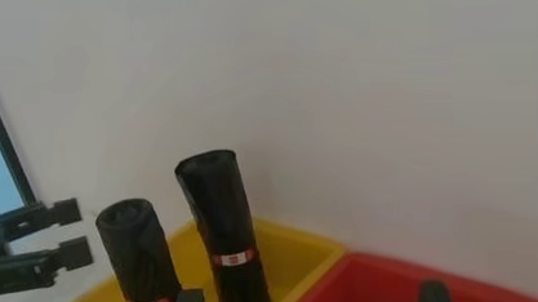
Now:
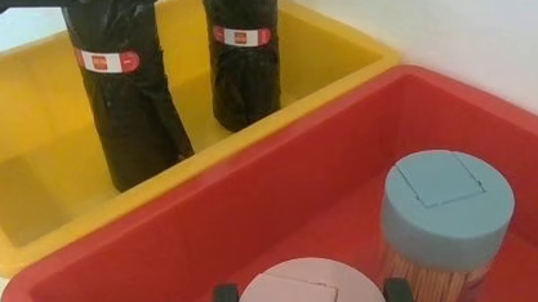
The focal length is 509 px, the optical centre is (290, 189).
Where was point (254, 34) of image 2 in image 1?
[242, 254]
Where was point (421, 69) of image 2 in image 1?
[361, 254]
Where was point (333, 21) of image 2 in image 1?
[294, 229]
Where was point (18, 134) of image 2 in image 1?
out of view
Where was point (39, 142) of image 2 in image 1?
out of view
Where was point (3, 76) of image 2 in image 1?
out of view
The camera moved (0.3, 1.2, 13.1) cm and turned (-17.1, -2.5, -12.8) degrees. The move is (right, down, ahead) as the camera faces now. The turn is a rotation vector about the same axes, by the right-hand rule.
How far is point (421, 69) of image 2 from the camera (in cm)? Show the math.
Match in image 1: (361, 254)
Lens distortion: small
Corrected for the turn = (361, 254) rotated by (17.1, 2.5, 12.8) degrees = (385, 119)
Disparity in y = 119 − 69 = 50 px
Pixels from centre = 119 − 189 = -70 px
Depth = (focal length × move down − pixels from centre × move ahead) / disparity = (509 × 1.2 − (-70) × 13.1) / 50 = (610.8 − (-917)) / 50 = 1527.8 / 50 = 30.6 cm
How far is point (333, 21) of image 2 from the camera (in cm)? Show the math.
Match in image 1: (294, 229)
Lens distortion: small
Corrected for the turn = (294, 229) rotated by (17.1, 2.5, 12.8) degrees = (325, 79)
Disparity in y = 79 − 21 = 58 px
Pixels from centre = 79 − 189 = -110 px
Depth = (focal length × move down − pixels from centre × move ahead) / disparity = (509 × 1.2 − (-110) × 13.1) / 58 = (610.8 − (-1441)) / 58 = 2051.8 / 58 = 35.4 cm
